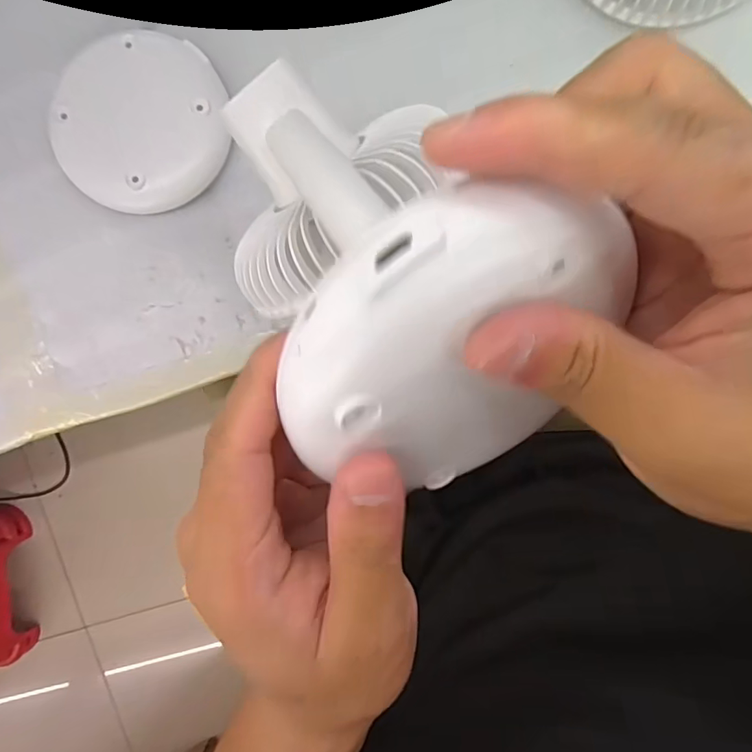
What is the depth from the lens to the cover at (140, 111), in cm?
30.1
